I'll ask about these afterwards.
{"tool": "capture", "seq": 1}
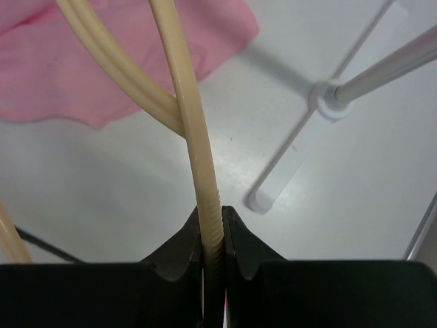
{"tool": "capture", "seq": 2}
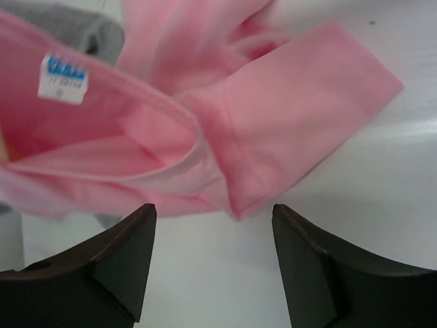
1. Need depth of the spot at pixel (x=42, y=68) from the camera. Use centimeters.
17.1
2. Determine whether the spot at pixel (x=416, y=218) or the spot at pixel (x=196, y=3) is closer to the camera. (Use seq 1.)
spot at pixel (x=196, y=3)
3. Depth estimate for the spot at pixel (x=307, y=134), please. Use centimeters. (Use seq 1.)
39.3
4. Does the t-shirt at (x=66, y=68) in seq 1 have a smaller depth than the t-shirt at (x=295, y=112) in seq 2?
No.
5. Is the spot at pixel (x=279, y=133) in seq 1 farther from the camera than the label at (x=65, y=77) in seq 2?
Yes.
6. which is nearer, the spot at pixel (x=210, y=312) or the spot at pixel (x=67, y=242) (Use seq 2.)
spot at pixel (x=210, y=312)
